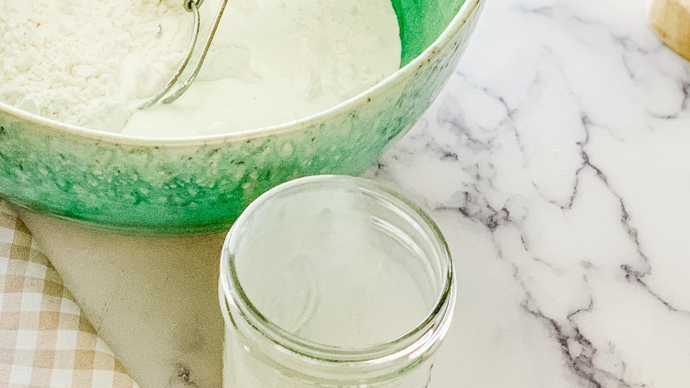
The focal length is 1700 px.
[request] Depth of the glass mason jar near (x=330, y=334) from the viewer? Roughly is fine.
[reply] 0.64 m
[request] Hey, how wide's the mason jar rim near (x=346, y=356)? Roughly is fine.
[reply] 0.08 m
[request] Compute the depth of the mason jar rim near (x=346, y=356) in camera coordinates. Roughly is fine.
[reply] 0.58 m
